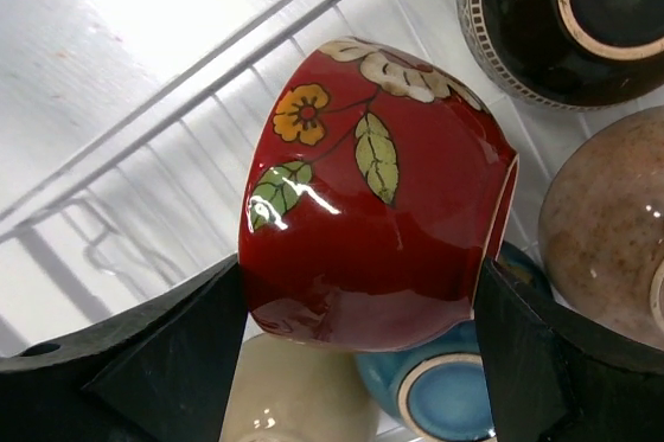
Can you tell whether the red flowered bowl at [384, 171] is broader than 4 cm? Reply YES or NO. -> YES
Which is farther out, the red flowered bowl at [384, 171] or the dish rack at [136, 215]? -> The dish rack
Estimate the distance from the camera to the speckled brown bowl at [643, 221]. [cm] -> 19 cm
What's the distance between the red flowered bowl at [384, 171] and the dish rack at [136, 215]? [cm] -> 27 cm
